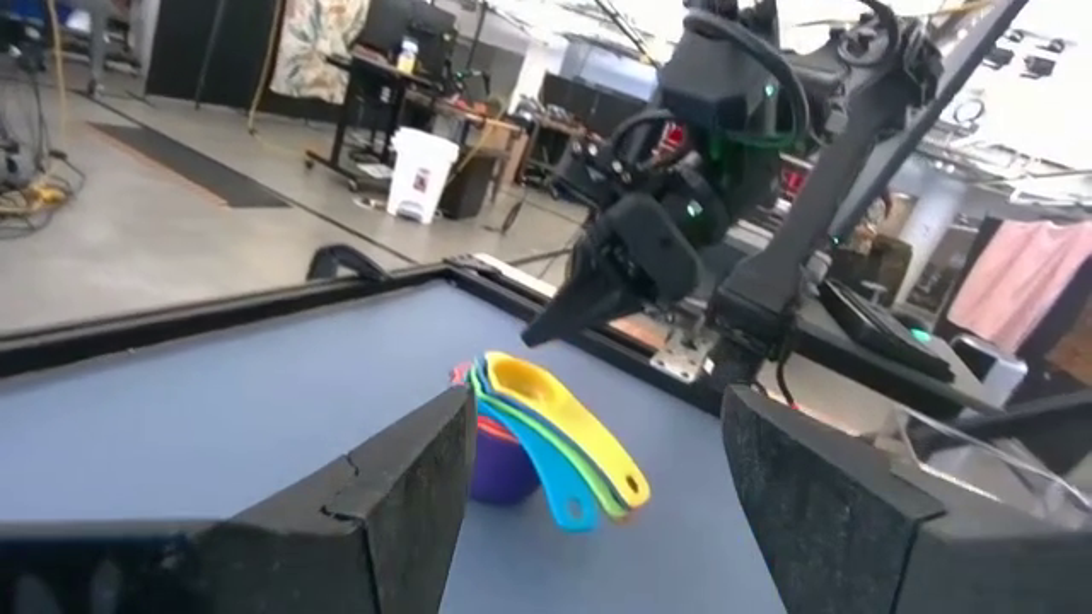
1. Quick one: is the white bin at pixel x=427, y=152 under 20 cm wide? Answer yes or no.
no
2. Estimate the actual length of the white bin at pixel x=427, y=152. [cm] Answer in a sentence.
It measures roughly 62 cm.
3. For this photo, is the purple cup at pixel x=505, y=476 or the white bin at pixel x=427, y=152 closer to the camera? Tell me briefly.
The purple cup, by the look of it.
